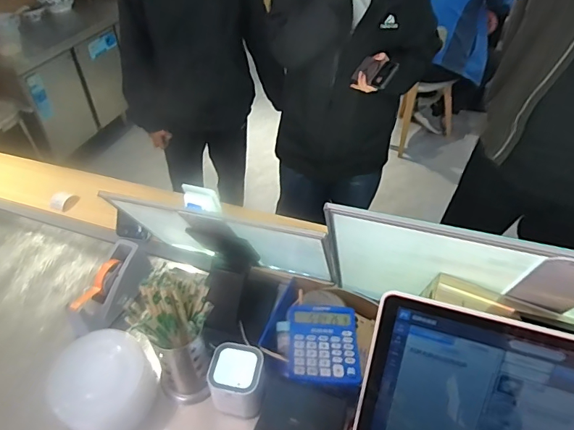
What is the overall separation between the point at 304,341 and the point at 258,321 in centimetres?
18.0

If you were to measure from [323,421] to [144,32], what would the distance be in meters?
1.284

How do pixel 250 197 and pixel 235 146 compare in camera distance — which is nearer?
pixel 235 146

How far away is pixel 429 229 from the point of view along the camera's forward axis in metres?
0.555

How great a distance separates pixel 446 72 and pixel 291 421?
2.254 meters

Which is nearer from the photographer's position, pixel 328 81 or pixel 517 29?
pixel 517 29

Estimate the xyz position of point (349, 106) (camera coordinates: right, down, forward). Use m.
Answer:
(0.181, -0.323, 1.283)

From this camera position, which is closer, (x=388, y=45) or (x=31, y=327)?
(x=31, y=327)

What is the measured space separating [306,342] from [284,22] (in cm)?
85.1

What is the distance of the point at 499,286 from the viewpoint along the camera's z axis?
0.640m

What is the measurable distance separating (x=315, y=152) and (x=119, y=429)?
3.403ft

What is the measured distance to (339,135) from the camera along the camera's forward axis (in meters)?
1.374

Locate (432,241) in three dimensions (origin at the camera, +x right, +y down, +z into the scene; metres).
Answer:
(0.184, 0.034, 0.567)

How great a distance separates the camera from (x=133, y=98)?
62.90 inches

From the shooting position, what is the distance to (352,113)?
1300 millimetres

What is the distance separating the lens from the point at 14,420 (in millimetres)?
750

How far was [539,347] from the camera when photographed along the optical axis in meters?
0.422

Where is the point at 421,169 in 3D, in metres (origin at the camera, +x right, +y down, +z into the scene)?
(0.729, -0.250, 2.427)

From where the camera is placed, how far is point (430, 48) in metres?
1.327

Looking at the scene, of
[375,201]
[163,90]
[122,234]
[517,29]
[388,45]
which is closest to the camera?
[517,29]

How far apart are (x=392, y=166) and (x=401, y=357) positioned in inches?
87.00

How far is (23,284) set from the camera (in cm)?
99.7

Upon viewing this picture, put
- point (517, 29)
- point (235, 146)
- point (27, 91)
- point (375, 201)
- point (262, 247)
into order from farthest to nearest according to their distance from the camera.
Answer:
point (375, 201) > point (27, 91) > point (235, 146) > point (517, 29) > point (262, 247)
